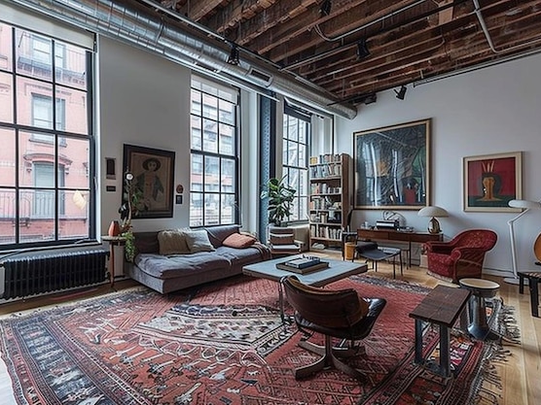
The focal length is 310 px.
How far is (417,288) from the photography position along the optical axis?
4517 millimetres

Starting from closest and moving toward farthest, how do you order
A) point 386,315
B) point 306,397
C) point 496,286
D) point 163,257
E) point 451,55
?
point 306,397
point 496,286
point 386,315
point 163,257
point 451,55

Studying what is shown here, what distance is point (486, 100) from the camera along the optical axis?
562 centimetres

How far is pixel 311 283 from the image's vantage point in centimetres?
309

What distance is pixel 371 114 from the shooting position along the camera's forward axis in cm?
710

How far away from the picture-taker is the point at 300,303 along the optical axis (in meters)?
2.20

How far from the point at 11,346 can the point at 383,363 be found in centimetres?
314

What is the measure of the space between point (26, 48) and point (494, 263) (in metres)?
7.87

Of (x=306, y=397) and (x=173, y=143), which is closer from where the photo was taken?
(x=306, y=397)

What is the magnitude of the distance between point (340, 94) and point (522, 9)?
337cm

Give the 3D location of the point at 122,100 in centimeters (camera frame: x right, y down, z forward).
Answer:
(-225, -155, 469)

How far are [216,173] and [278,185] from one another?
1.30 meters

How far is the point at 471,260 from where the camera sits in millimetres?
4481

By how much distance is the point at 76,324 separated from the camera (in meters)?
3.11

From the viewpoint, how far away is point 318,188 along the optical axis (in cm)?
757

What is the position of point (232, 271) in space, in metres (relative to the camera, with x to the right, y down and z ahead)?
(-0.58, 1.04, 4.70)

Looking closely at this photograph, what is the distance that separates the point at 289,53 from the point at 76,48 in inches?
121

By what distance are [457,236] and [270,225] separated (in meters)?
3.33

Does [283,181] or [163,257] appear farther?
[283,181]

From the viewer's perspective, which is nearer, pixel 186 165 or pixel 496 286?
pixel 496 286

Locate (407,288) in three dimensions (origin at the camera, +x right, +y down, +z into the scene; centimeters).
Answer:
(196, 124, 450)

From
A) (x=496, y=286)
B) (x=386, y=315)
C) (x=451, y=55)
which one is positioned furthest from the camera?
(x=451, y=55)

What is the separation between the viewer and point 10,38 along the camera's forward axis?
385 cm
